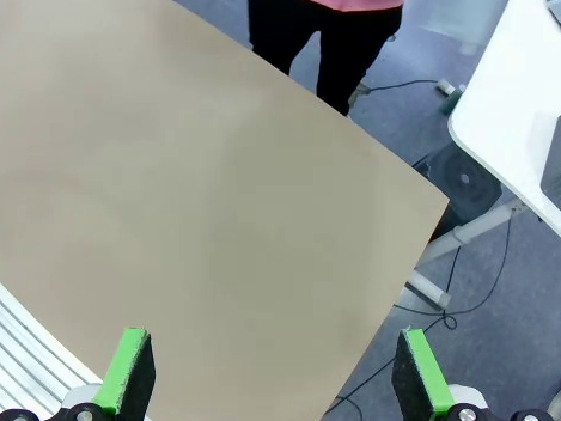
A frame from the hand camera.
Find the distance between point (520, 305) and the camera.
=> about 1738 millimeters
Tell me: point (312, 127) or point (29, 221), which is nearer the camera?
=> point (29, 221)
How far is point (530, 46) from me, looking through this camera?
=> about 1030 millimeters
